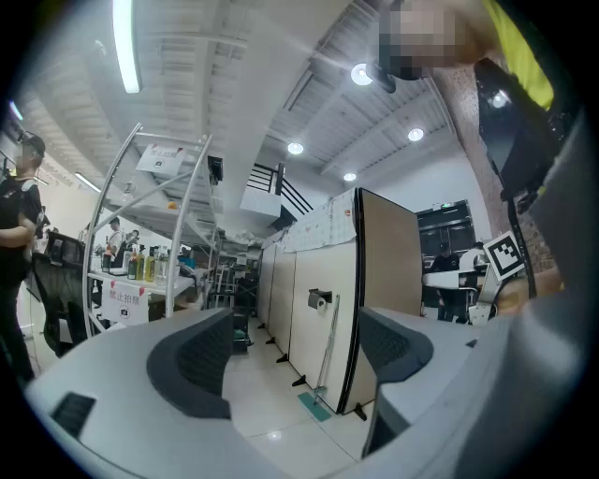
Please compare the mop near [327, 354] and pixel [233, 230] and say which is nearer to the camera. The mop near [327, 354]
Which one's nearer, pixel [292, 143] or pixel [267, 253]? Pixel [267, 253]
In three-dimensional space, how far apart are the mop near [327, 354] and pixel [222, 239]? Approx. 12.6 feet
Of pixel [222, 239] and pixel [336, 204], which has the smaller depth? Pixel [336, 204]
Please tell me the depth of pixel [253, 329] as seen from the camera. Approx. 7.6 feet
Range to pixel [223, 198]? Approx. 9.3 feet
